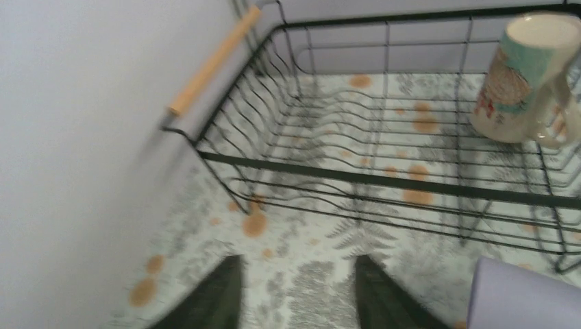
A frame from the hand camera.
1. What forward advance puts the fingertips level with the dish rack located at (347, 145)?
Around 40.3 cm.
2. How much do the fingers need to go left or right to get in line with the dish rack?
Right by 8.8 cm.
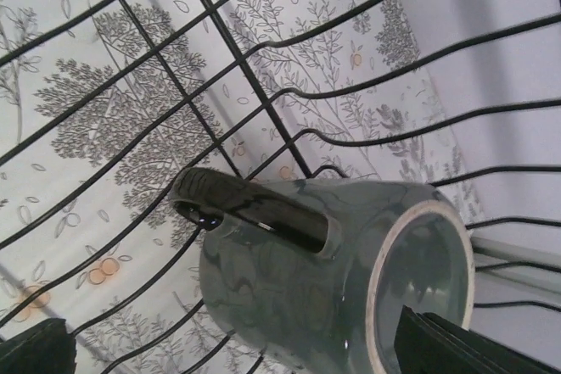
3. What forward advance puts the fingertips level with the dark green mug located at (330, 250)?
Around 2.8 cm.
4. How much do the fingers need to go left or right to get in line with the dark green mug?
Right by 2.7 cm.
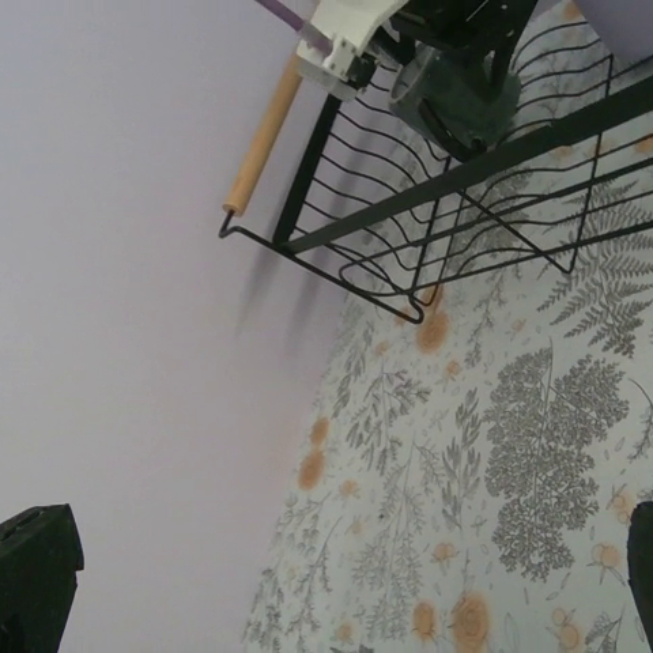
5. What forward advance puts the fingertips level with the dish rack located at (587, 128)?
Around 19.5 cm.
6. How much do the fingers need to go left or right to get in line with the dish rack?
Right by 10.3 cm.
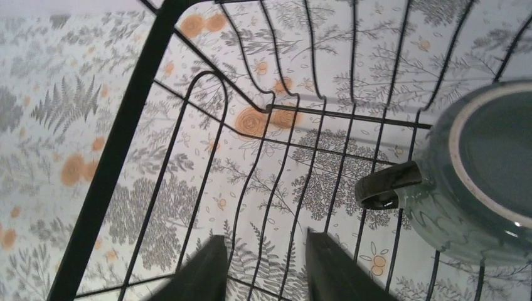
7. What forward advance puts the fingertips level with the dish rack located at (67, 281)?
Around 2.5 cm.
8. How much do the fingers need to go left or right to get in line with the dark green mug?
Right by 8.5 cm.
